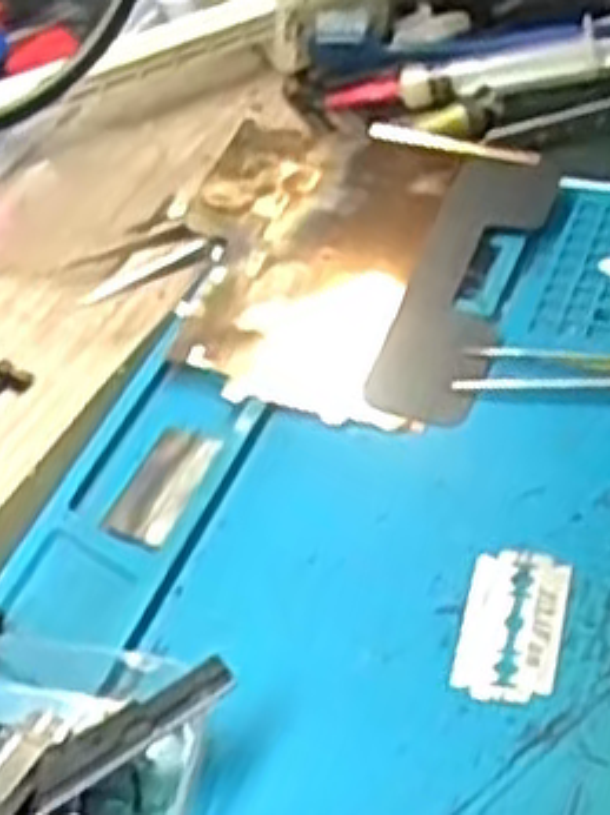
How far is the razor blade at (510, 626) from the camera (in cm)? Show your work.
Opposite edges: (528, 551), (497, 703)
Physical size: about 3.5 cm
Size in pixels = sqrt((528 - 497)^2 + (703 - 551)^2) = 155 px
Focal length: about 1480 px
Distance from the camera = focal length * physical size / size in pixels = 1480 * 3.5 / 155 = 33.4 cm
